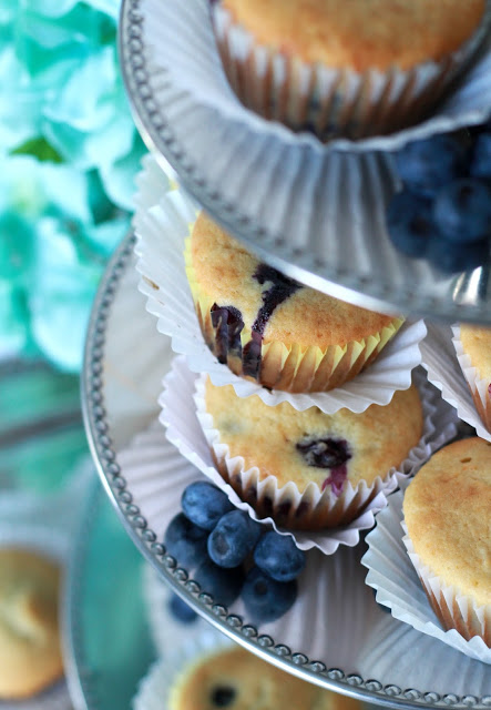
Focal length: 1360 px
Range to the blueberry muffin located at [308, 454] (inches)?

Approximately 15.7 in.

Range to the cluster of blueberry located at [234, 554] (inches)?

Approximately 15.4 in.

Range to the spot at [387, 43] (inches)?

Approximately 11.8 in.

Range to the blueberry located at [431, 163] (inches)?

Approximately 11.9 in.

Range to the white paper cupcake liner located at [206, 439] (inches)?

Approximately 16.5 in.

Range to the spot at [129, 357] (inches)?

Approximately 17.5 in.

